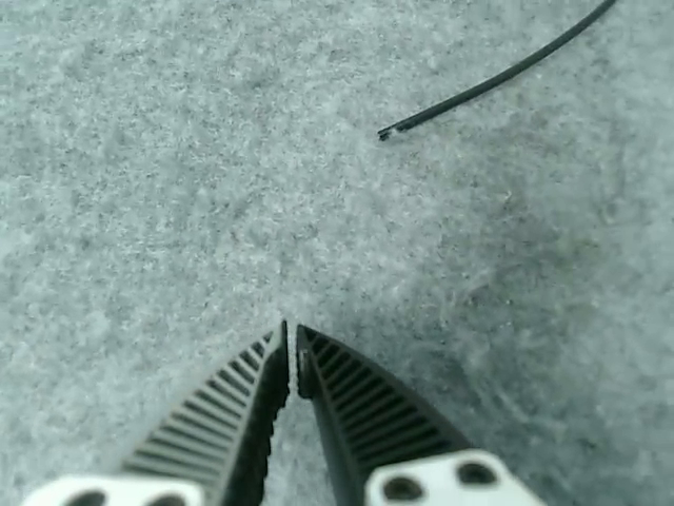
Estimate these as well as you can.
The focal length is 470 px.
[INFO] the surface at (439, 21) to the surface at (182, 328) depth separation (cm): 3.2
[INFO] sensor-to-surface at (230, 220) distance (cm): 16.9
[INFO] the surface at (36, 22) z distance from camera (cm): 19.7
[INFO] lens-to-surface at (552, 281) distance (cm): 15.9
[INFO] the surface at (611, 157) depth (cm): 17.2
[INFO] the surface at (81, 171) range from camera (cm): 17.7
